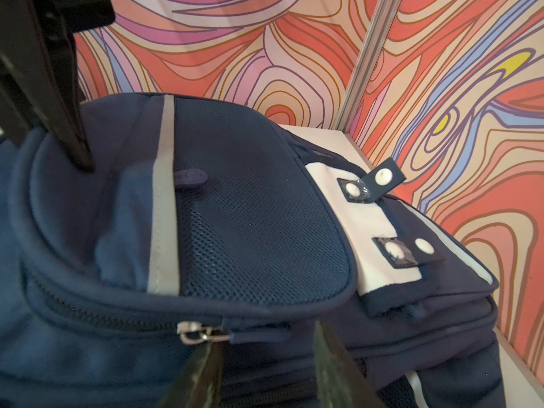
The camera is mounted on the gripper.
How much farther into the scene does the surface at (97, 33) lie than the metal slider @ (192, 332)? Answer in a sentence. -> My estimate is 39.4 centimetres.
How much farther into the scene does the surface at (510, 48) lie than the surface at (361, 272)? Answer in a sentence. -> My estimate is 16.8 centimetres.
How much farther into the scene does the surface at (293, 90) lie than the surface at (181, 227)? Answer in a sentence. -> My estimate is 50.9 centimetres.
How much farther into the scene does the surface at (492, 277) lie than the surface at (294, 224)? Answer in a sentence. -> My estimate is 7.3 centimetres.
